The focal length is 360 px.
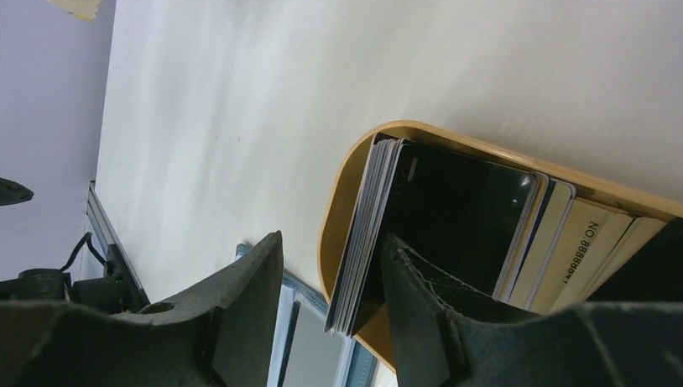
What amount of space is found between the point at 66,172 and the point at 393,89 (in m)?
0.74

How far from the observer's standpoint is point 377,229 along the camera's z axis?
0.453 ft

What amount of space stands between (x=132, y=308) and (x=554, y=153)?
55.1 centimetres

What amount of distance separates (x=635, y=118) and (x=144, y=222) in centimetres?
53.5

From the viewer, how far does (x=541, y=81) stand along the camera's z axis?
0.509 feet

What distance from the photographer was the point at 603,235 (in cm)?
12.2

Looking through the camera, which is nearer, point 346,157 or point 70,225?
point 346,157

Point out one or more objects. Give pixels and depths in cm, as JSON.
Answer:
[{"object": "wooden tray", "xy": [338, 188], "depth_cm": 17.9}]

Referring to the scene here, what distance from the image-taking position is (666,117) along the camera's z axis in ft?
0.42

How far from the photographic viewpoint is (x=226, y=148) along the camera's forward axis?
0.34 metres

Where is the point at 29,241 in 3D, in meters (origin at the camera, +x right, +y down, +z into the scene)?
(-0.622, 0.095, 0.704)

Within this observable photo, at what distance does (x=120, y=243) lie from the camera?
1.908ft

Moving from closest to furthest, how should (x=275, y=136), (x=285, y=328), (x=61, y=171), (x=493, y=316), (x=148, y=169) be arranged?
(x=493, y=316) < (x=285, y=328) < (x=275, y=136) < (x=148, y=169) < (x=61, y=171)

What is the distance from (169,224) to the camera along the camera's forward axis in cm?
43.9

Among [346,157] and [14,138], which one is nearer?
[346,157]

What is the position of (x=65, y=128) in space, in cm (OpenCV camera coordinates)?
(-51.2, -12.1, 65.7)

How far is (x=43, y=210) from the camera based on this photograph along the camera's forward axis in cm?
69.3

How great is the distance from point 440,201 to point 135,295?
512 millimetres
